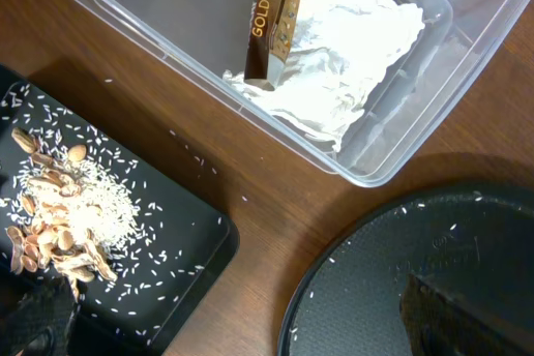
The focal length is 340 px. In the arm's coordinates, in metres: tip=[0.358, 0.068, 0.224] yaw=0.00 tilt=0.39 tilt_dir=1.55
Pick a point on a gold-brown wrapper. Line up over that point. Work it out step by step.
Gold-brown wrapper: at (266, 34)
Spot straight below the gripper: (238, 192)
Error right in the image ≈ 0.021 m
Error up in the image ≈ 0.133 m
Image right, in the arm's axes = (cos(yaw), sin(yaw)) = (cos(0.00), sin(0.00)) = (1.000, 0.000)
Image up, in the arm's axes = (-sin(yaw), cos(yaw)) = (0.000, 1.000)
Move = error right × image right + error up × image up = 0.021 × (1.000, 0.000) + 0.133 × (0.000, 1.000) = (0.021, 0.133) m
Goal = tip + move = (0.358, 0.068) + (0.021, 0.133) = (0.379, 0.201) m
Length of the move = √(0.021² + 0.133²) = 0.135 m
Lined up already (within 0.02 m)? 0.135 ≥ 0.02, so no
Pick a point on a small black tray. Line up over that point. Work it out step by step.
Small black tray: at (188, 278)
Spot straight below the gripper: (238, 192)
Error right in the image ≈ -0.048 m
Error up in the image ≈ -0.088 m
Image right, in the arm's axes = (cos(yaw), sin(yaw)) = (cos(0.00), sin(0.00)) = (1.000, 0.000)
Image up, in the arm's axes = (-sin(yaw), cos(yaw)) = (0.000, 1.000)
Move = error right × image right + error up × image up = -0.048 × (1.000, 0.000) + (-0.088) × (0.000, 1.000) = (-0.048, -0.088) m
Goal = tip + move = (0.358, 0.068) + (-0.048, -0.088) = (0.310, -0.020) m
Length of the move = √((-0.048)² + (-0.088)²) = 0.100 m
Lined up already (within 0.02 m)? 0.100 ≥ 0.02, so no
